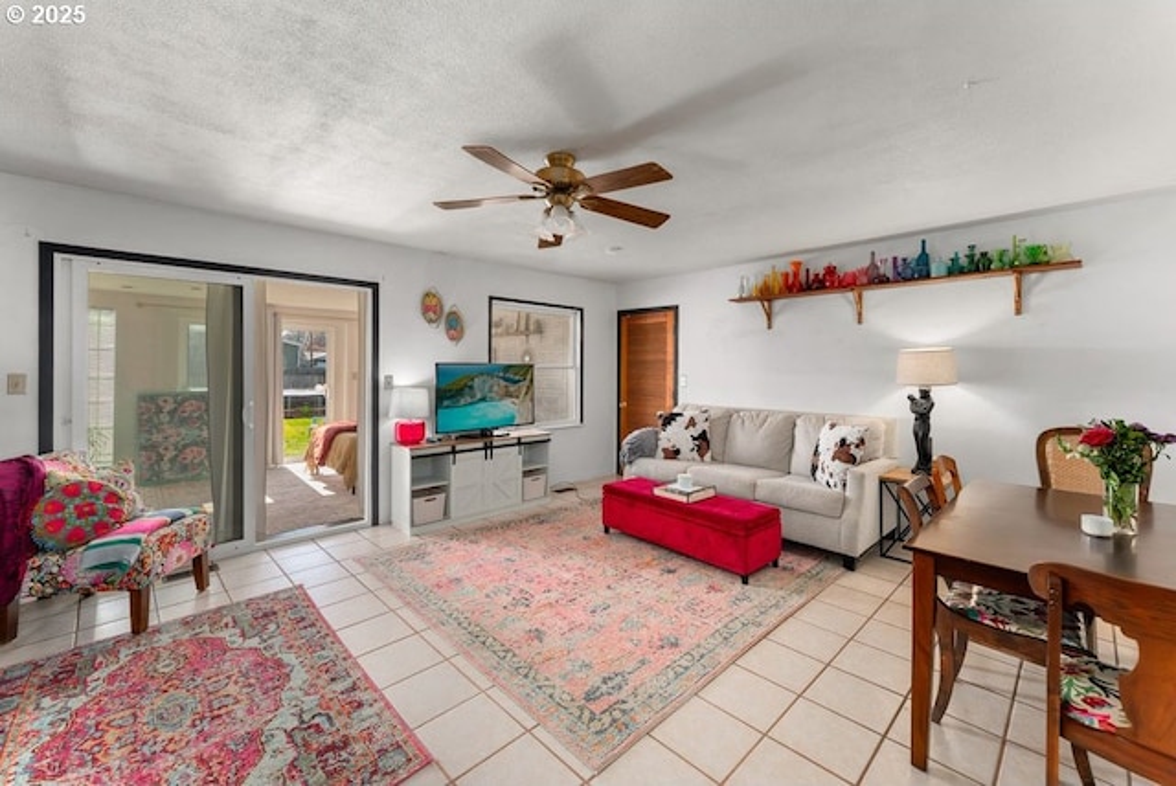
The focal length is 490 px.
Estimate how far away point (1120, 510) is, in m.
1.719
